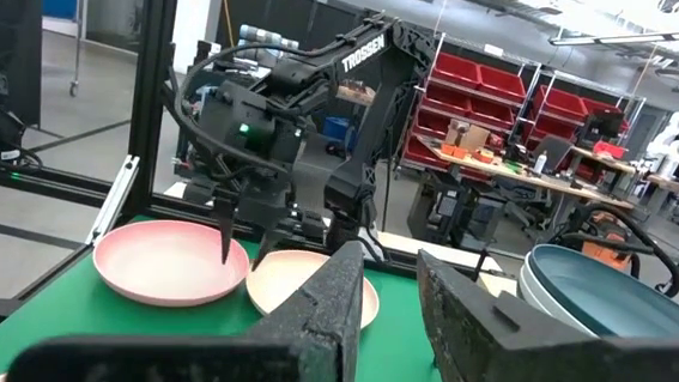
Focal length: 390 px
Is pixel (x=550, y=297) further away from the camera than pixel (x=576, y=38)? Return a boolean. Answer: False
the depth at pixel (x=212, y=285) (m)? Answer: Approx. 0.518m
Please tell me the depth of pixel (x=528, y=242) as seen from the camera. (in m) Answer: Approx. 3.445m
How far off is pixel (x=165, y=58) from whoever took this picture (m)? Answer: Approx. 0.571m
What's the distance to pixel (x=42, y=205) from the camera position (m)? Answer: Approx. 2.017m
